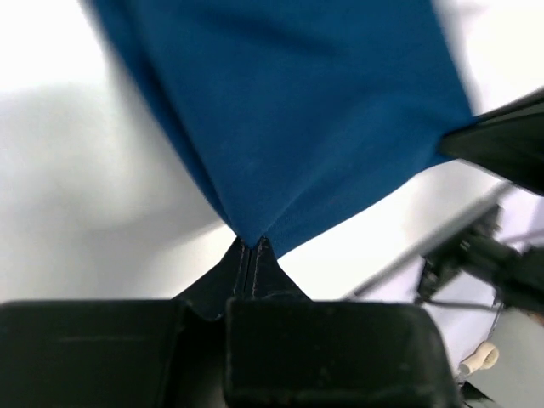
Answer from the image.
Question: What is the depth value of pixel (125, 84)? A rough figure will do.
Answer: 0.17 m

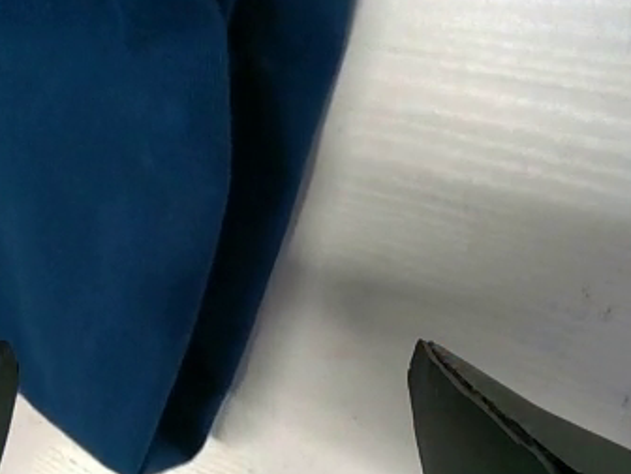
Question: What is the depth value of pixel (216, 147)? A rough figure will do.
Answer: 0.19 m

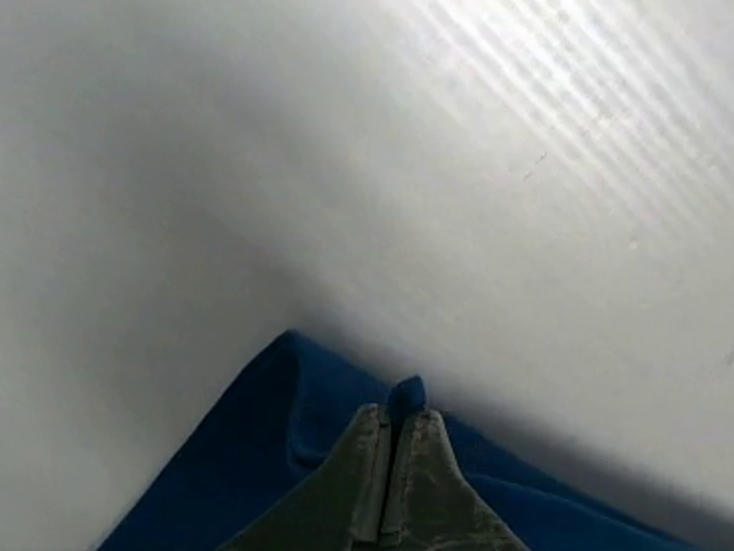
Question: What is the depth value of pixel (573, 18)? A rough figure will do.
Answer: 0.19 m

